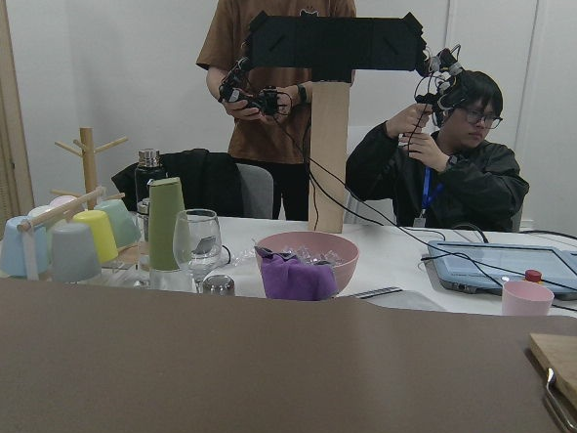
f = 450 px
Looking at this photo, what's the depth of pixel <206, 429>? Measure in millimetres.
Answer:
404
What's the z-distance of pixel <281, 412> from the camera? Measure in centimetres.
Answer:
42.6
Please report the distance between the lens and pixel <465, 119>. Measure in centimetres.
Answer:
136.3
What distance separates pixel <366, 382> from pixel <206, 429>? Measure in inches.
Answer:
6.6
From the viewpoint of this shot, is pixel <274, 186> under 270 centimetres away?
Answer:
yes
